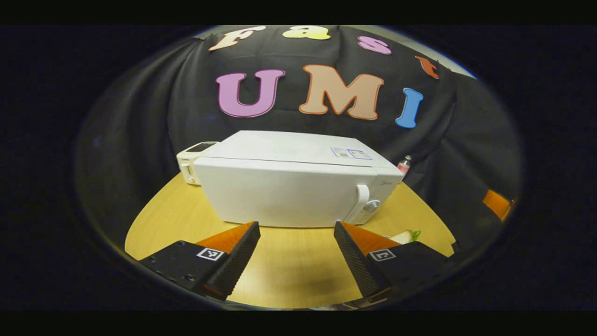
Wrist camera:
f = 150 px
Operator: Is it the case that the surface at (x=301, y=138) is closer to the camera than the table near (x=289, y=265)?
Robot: no
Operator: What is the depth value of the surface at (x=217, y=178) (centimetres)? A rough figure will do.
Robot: 23
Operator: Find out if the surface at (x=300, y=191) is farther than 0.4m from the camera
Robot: no
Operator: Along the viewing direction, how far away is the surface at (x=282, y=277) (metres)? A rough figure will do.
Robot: 0.24
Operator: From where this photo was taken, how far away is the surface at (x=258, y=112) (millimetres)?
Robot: 559
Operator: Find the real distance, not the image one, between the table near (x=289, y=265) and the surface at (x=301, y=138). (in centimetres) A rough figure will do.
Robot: 36
